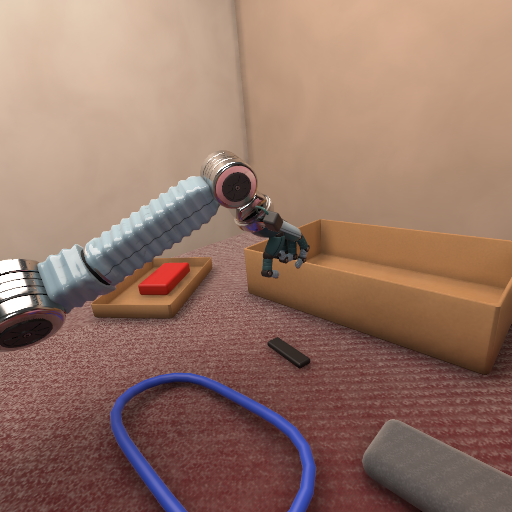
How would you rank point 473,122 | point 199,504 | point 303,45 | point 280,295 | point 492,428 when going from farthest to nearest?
1. point 303,45
2. point 473,122
3. point 280,295
4. point 492,428
5. point 199,504

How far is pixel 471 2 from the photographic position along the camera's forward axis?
110.7 centimetres

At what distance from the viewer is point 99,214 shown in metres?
1.444

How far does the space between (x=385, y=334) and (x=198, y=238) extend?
134.7cm

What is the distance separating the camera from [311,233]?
42.63 inches

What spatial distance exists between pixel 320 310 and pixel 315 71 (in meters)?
1.276

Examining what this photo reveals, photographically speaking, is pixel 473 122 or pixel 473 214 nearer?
pixel 473 122

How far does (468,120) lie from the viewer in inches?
47.48

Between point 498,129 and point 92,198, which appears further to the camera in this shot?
point 92,198

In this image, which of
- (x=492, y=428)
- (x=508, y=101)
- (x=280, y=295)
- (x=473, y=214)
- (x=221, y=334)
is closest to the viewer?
(x=492, y=428)

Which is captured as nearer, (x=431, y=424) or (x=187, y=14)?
(x=431, y=424)

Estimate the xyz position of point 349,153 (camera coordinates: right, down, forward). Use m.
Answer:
(0.436, -0.478, 1.558)

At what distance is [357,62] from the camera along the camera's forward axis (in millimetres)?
1413

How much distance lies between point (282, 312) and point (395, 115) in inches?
41.11

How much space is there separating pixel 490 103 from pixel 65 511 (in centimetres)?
152.3

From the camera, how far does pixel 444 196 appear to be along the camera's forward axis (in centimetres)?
133.3

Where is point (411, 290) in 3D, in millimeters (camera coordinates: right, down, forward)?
(274, 61, 589)

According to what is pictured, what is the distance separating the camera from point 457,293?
802 millimetres

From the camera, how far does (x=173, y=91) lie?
1592 millimetres

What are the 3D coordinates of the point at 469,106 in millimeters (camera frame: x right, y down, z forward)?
(762, -534, 1192)

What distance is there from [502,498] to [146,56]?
1758mm

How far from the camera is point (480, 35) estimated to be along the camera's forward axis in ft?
3.659

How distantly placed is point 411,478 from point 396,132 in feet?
4.389
